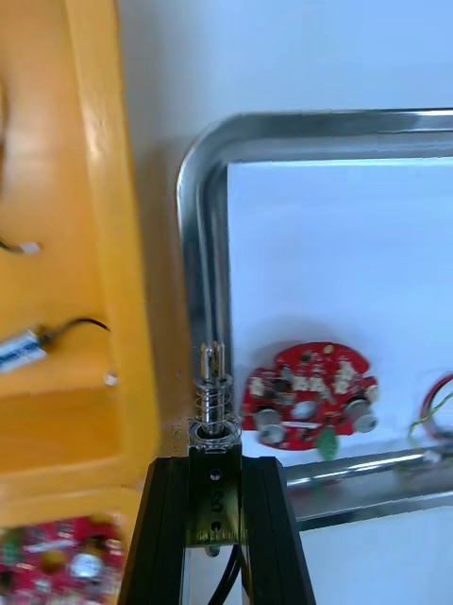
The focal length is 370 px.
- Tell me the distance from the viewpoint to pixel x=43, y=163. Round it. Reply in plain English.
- Close to 19 cm.
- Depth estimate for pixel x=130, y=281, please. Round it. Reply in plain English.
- The depth is 15 cm.
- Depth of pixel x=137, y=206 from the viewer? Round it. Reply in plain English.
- Approximately 15 cm.
